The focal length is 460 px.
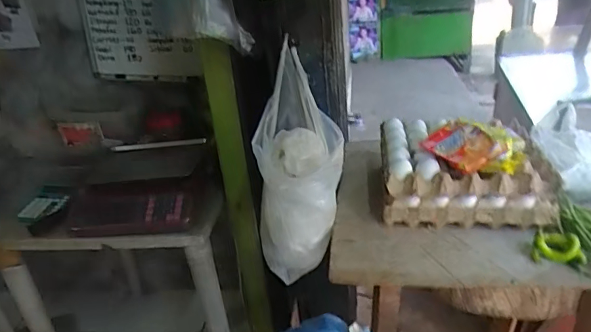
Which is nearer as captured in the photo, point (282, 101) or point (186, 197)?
point (282, 101)

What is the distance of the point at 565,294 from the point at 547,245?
0.09 m

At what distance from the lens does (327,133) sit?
0.89m

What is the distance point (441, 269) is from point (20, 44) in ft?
5.12

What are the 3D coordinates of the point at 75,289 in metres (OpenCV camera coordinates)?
(-0.960, 0.539, 2.019)

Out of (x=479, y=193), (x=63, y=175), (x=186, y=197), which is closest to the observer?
(x=479, y=193)

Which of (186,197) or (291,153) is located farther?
(186,197)

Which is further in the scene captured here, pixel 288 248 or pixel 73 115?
pixel 73 115

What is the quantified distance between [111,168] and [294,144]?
834 millimetres

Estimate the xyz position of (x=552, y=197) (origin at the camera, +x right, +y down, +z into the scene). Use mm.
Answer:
(444, 55, 800)

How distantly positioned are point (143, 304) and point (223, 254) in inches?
20.79

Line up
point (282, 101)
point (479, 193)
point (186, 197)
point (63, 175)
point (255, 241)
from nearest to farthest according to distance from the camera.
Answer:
point (479, 193), point (282, 101), point (186, 197), point (255, 241), point (63, 175)

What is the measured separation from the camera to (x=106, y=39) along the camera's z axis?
4.909ft

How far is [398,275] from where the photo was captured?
75.7 centimetres

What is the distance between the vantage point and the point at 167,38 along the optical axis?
4.617 feet

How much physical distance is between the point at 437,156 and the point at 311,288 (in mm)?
554

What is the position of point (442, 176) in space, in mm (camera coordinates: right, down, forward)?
(260, 19, 818)

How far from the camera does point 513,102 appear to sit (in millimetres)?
2046

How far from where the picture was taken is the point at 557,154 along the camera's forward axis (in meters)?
0.94

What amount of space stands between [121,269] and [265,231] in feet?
3.61

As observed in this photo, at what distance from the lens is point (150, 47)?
148.7 centimetres

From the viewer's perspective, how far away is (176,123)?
134.3cm

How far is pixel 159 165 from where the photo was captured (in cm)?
139.1
